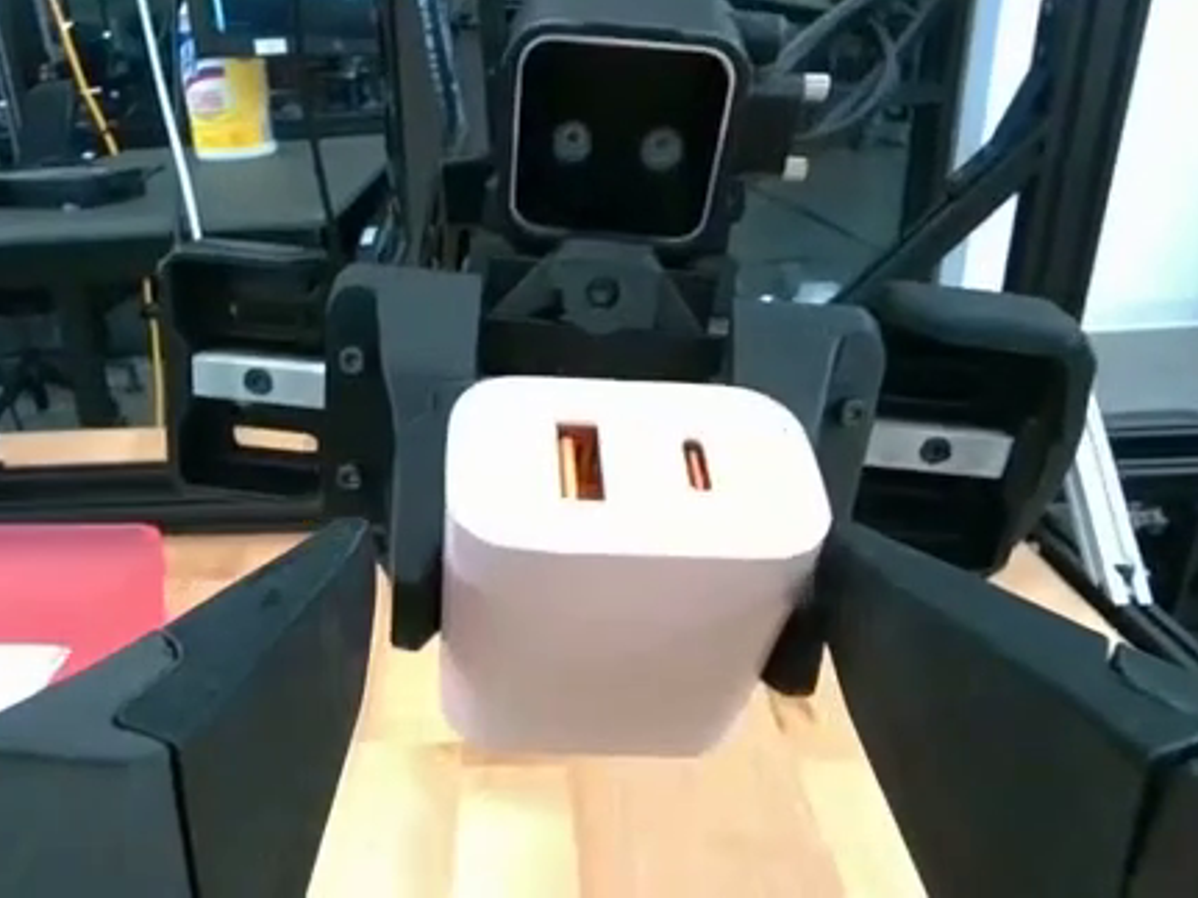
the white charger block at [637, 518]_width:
1.5 inches.
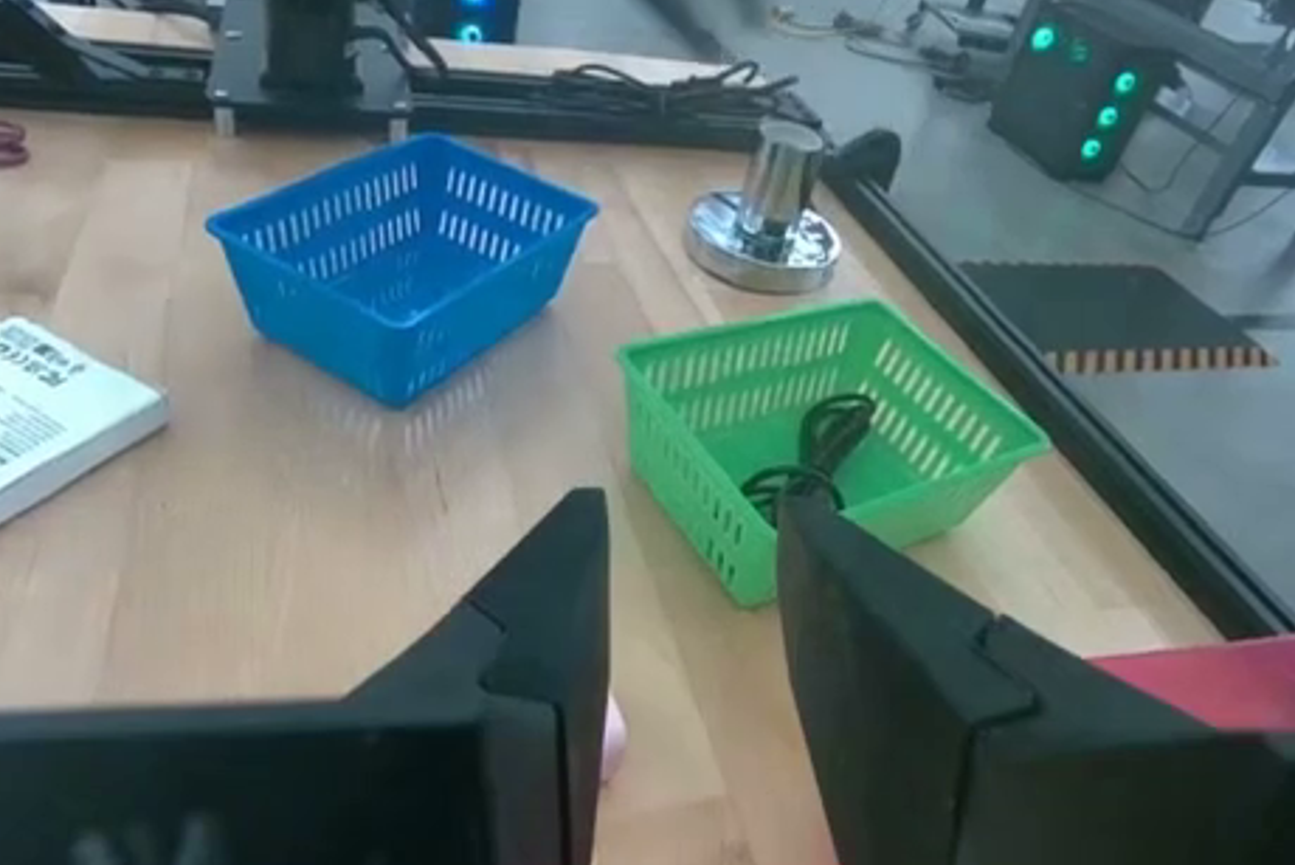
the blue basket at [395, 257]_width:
6.6 inches.
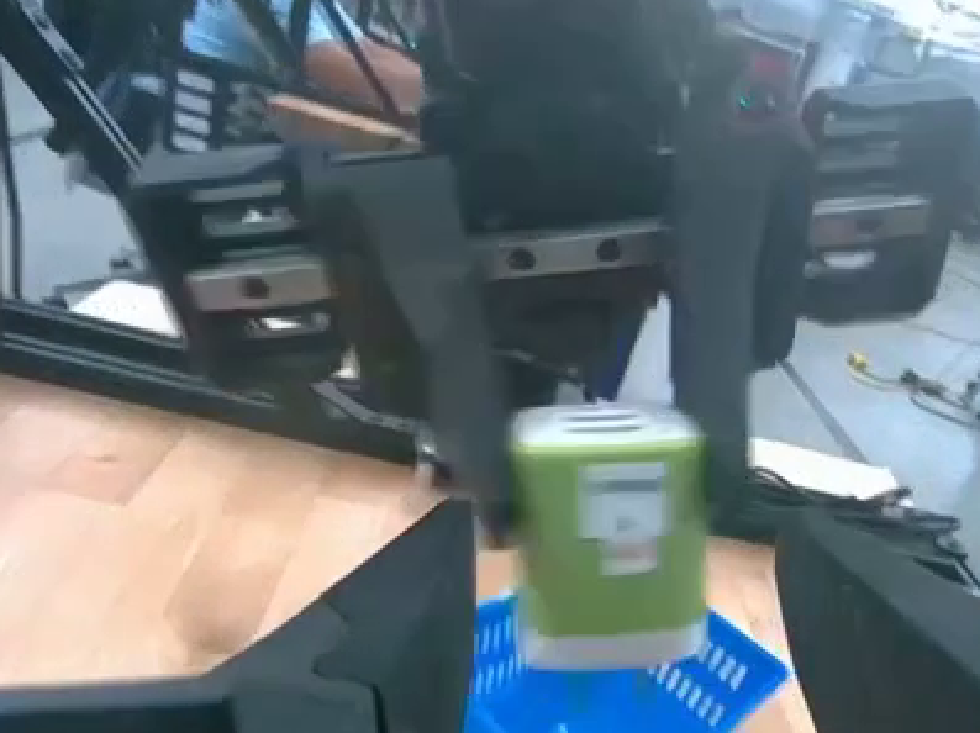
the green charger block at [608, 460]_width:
1.2 inches.
